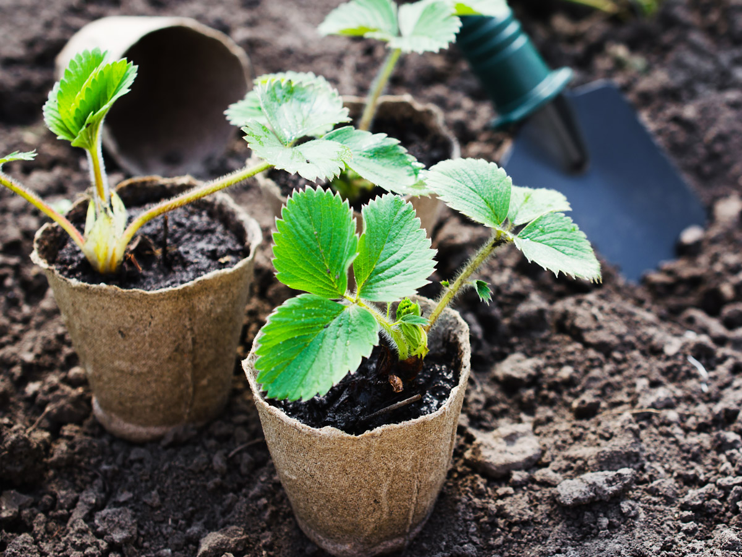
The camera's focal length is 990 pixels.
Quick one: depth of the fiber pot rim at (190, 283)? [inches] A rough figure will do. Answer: 13
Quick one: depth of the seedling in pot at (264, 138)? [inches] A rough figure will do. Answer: 12
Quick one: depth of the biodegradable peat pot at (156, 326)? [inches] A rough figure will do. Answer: 13
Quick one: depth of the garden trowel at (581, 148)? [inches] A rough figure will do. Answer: 20
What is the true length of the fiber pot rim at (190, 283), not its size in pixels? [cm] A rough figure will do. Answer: 8
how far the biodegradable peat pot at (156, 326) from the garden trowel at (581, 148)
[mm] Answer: 255
